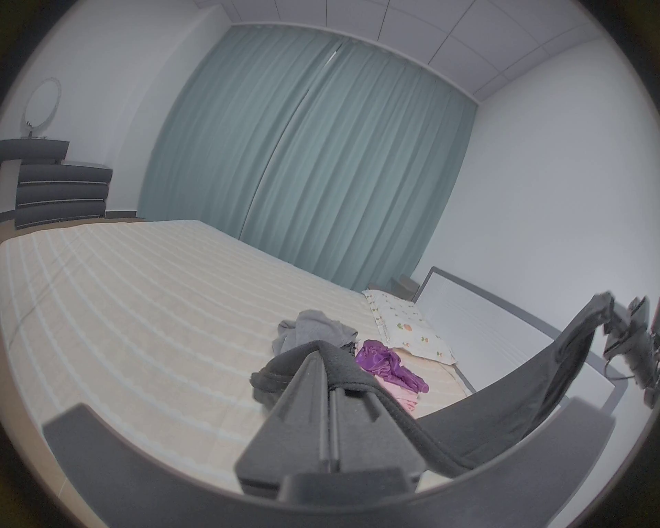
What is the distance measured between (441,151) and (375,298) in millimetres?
1581

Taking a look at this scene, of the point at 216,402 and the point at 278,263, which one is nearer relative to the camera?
the point at 216,402

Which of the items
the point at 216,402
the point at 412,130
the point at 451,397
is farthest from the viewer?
the point at 412,130

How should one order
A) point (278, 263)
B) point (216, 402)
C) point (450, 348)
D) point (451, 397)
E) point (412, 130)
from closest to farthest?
point (216, 402) → point (451, 397) → point (450, 348) → point (278, 263) → point (412, 130)

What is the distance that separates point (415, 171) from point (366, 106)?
785mm

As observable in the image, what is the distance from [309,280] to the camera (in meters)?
1.166

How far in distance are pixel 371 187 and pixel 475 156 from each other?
108.6cm

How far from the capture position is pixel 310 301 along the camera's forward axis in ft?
2.907

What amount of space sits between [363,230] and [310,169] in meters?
0.725

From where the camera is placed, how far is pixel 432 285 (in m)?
1.262

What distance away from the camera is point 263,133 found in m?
1.380

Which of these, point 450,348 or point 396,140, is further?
point 396,140

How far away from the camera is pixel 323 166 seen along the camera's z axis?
1459mm

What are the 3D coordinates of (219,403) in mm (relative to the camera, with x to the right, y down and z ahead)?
(-219, 278, 261)

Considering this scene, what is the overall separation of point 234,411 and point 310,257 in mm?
1431

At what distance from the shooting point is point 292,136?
1.393 m

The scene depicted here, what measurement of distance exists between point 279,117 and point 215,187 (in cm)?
91.8

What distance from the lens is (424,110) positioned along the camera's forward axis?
4.273 ft

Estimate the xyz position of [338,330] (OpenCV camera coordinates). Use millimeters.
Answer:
(29, 217, 556)

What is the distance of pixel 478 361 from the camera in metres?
0.634

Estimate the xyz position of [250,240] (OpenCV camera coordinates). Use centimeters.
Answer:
(-76.1, -22.2, 161.6)

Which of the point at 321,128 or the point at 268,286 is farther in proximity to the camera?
the point at 321,128

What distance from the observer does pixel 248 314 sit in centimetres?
57.1
